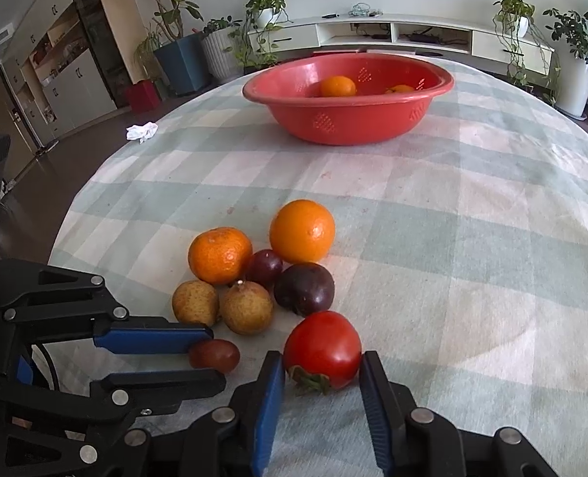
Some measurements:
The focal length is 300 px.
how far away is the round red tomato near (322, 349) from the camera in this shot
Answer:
4.2 inches
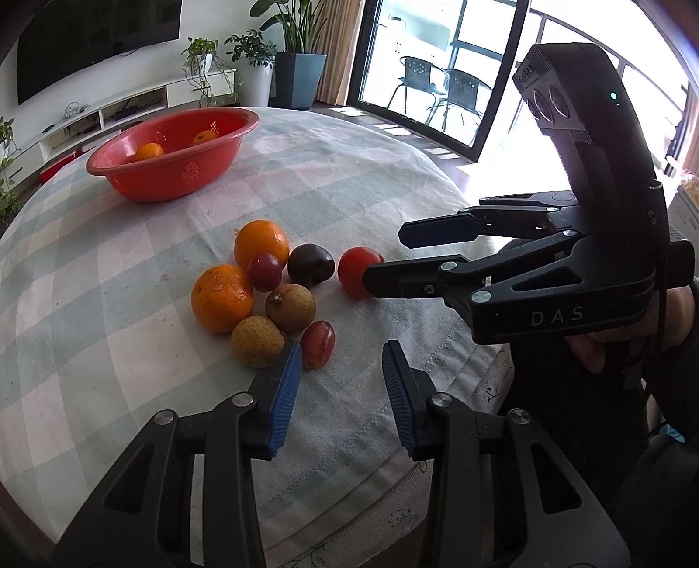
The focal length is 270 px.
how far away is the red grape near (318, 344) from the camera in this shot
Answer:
5.3 inches
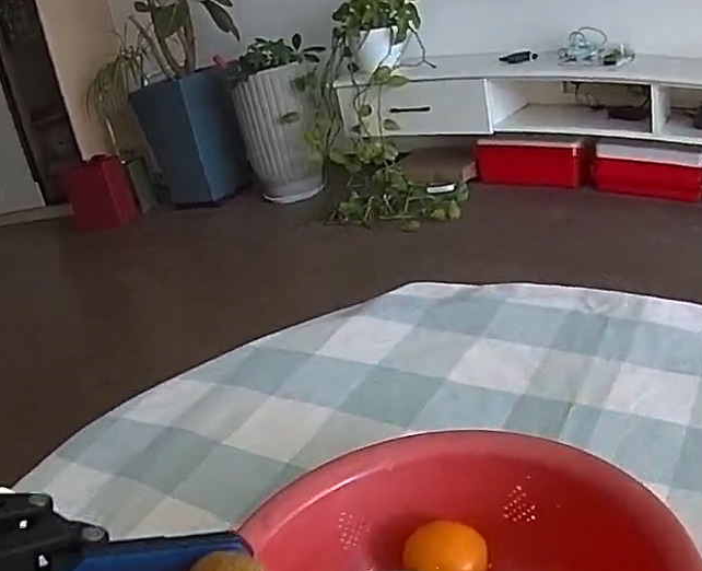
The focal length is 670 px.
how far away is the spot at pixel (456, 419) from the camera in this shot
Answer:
15.9 inches
